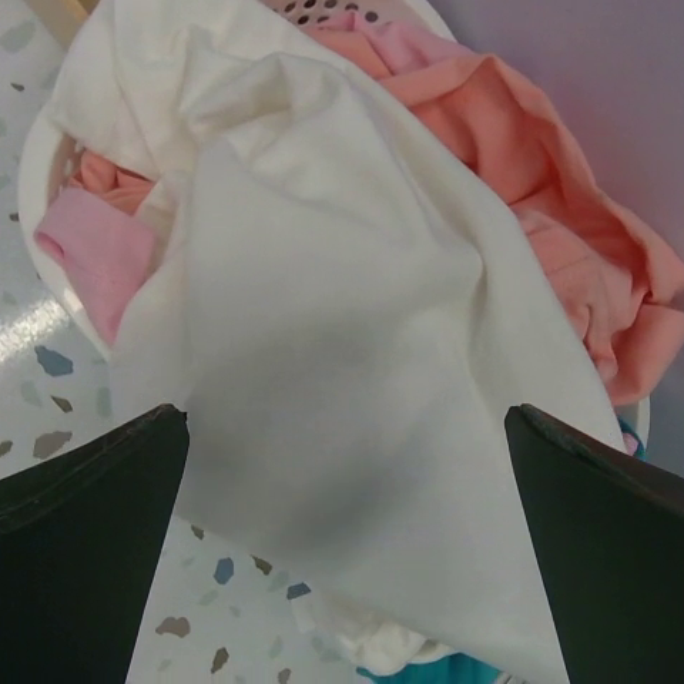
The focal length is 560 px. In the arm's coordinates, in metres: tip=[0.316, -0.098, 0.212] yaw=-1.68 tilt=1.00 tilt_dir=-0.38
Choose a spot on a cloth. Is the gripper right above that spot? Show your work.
Cloth: at (348, 312)
Going straight down, the gripper lands at: (303, 412)
Error right in the image ≈ 0.012 m
Error up in the image ≈ 0.032 m
Image right, in the arm's axes = (cos(yaw), sin(yaw)) = (cos(-1.68), sin(-1.68)) = (-0.109, -0.994)
Image up, in the arm's axes = (-sin(yaw), cos(yaw)) = (0.994, -0.109)
Move = error right * image right + error up * image up = 0.012 * (-0.109, -0.994) + 0.032 * (0.994, -0.109) = (0.031, -0.015) m
New position = tip + move = (0.316, -0.098) + (0.031, -0.015) = (0.347, -0.113) m
Distance to move = sqrt(0.031^2 + (-0.015)^2) = 0.034 m
Lined up (within 0.02 m)? 0.034 >= 0.02, so no
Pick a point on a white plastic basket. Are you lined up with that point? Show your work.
White plastic basket: at (50, 156)
Going straight down, the gripper lands at: (303, 412)
Error right in the image ≈ -0.085 m
Error up in the image ≈ 0.100 m
Image right, in the arm's axes = (cos(yaw), sin(yaw)) = (cos(-1.68), sin(-1.68)) = (-0.109, -0.994)
Image up, in the arm's axes = (-sin(yaw), cos(yaw)) = (0.994, -0.109)
Move = error right * image right + error up * image up = -0.085 * (-0.109, -0.994) + 0.100 * (0.994, -0.109) = (0.109, 0.074) m
New position = tip + move = (0.316, -0.098) + (0.109, 0.074) = (0.425, -0.024) m
Distance to move = sqrt(0.109^2 + 0.074^2) = 0.132 m
Lined up (within 0.02 m)? 0.132 >= 0.02, so no
